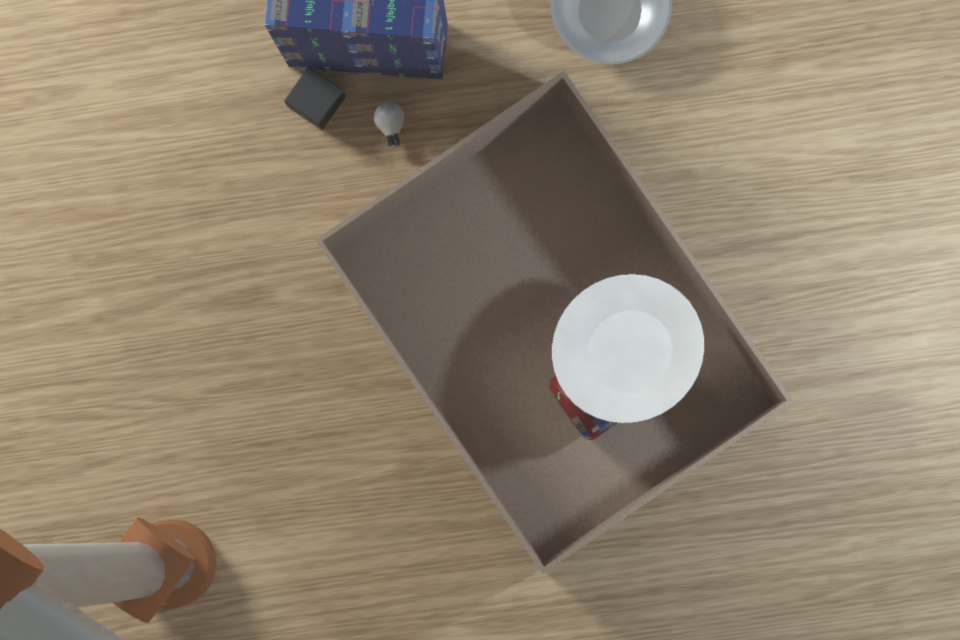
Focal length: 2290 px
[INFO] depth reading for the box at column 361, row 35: 7.2 feet
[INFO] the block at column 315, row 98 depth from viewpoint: 7.8 feet
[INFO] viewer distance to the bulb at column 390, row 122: 7.8 feet
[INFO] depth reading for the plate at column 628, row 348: 7.5 feet
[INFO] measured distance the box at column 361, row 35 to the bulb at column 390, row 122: 0.6 feet
